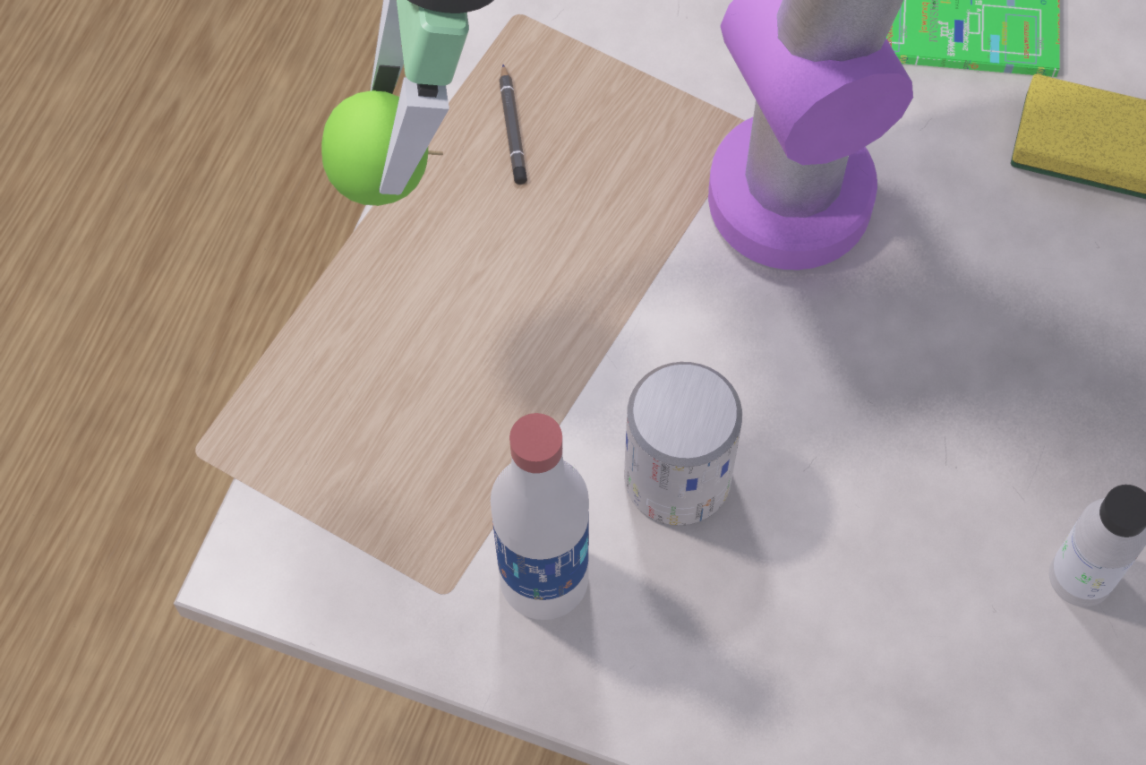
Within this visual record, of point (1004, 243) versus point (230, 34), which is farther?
point (230, 34)

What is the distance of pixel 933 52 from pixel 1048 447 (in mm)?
331

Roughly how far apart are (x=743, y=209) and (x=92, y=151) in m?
1.345

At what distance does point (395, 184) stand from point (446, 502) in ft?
0.921

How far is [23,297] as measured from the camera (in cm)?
236.3

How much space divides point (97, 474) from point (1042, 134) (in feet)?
4.250

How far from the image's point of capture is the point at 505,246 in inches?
54.39

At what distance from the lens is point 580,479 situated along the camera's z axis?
1141mm

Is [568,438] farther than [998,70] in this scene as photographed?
No

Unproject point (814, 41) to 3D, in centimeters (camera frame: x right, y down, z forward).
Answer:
(15.1, -21.3, 117.6)

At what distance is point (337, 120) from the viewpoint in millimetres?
1103

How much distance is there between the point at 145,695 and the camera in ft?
7.016

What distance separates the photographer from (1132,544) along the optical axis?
1.171m

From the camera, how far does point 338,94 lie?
2.494 metres

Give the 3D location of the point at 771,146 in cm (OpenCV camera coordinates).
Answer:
(13.5, -16.1, 128.5)

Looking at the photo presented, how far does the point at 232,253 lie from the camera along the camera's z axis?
7.837 ft

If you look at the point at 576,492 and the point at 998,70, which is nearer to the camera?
the point at 576,492

